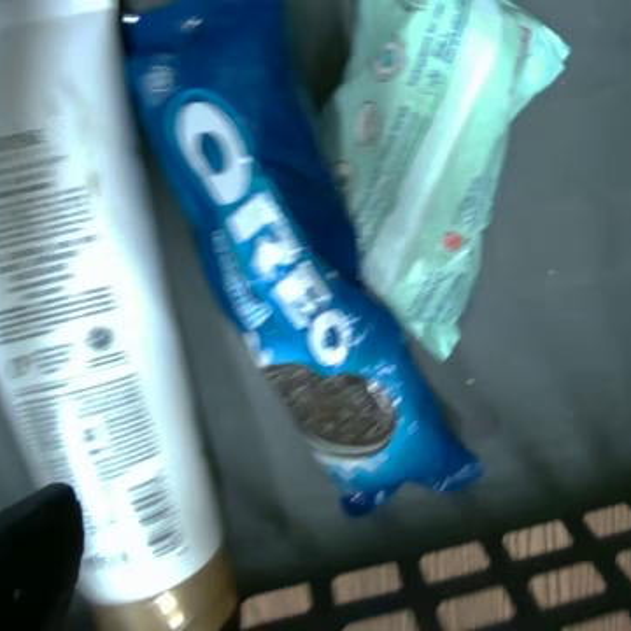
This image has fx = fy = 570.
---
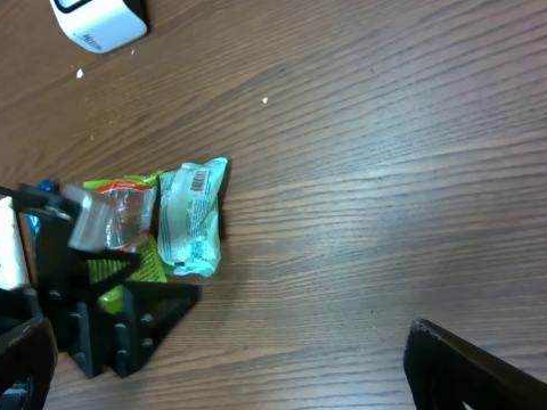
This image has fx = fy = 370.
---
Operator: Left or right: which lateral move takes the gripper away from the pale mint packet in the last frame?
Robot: right
